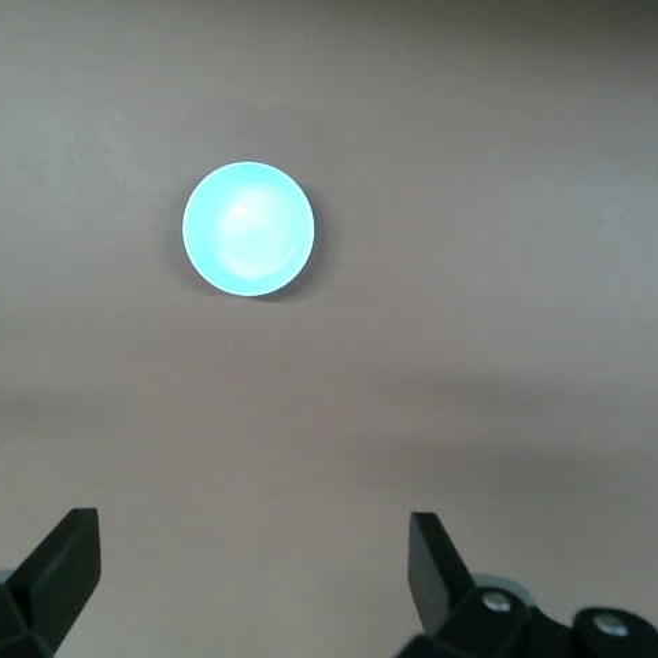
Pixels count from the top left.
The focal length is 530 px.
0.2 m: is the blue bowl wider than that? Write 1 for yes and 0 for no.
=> 0
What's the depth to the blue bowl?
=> ~0.518 m
